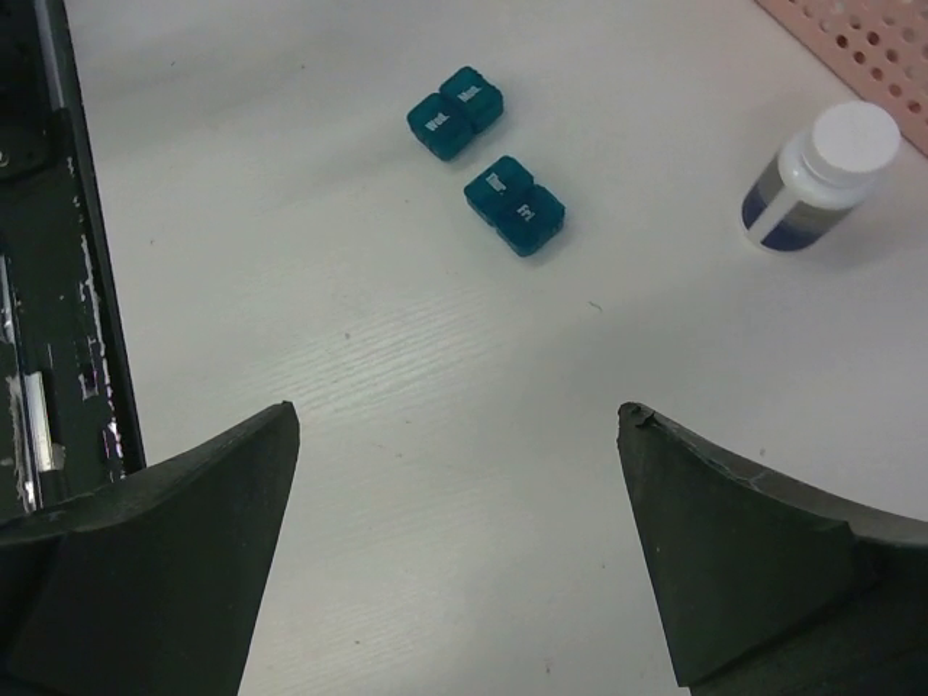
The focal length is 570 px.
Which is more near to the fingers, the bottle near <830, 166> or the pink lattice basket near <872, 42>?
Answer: the bottle
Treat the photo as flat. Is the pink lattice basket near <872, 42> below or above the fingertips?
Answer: above
